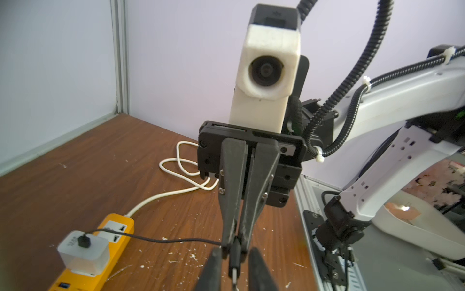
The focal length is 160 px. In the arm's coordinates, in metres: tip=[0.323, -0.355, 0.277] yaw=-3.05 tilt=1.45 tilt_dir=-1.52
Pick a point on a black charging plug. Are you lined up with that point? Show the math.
Black charging plug: at (235, 257)
Going straight down, the gripper lands at: (233, 250)
Gap right in the image: about 0.002 m
Gap up in the image: about -0.002 m
Image right, in the arm's axes = (cos(yaw), sin(yaw)) = (cos(-3.05), sin(-3.05)) = (-0.996, -0.091)
Image up, in the arm's axes = (-sin(yaw), cos(yaw)) = (0.091, -0.996)
Move = gap right * image right + gap up * image up = 0.002 * (-0.996, -0.091) + (-0.002) * (0.091, -0.996) = (-0.002, 0.002) m
New position = tip + move = (0.323, -0.355) + (-0.002, 0.002) = (0.321, -0.353) m
Distance to move = sqrt((-0.002)^2 + 0.002^2) = 0.003 m
Lined up (within 0.02 m)? 0.003 < 0.02, so yes
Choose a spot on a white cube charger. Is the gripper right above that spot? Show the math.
White cube charger: at (82, 249)
Going straight down, the gripper lands at: (233, 250)
Gap right in the image: about -0.157 m
Gap up in the image: about 0.066 m
Image right, in the arm's axes = (cos(yaw), sin(yaw)) = (cos(-3.05), sin(-3.05)) = (-0.996, -0.091)
Image up, in the arm's axes = (-sin(yaw), cos(yaw)) = (0.091, -0.996)
Move = gap right * image right + gap up * image up = -0.157 * (-0.996, -0.091) + 0.066 * (0.091, -0.996) = (0.162, -0.051) m
New position = tip + move = (0.323, -0.355) + (0.162, -0.051) = (0.485, -0.406) m
Distance to move = sqrt(0.162^2 + (-0.051)^2) = 0.170 m
Lined up (within 0.02 m)? 0.170 >= 0.02, so no
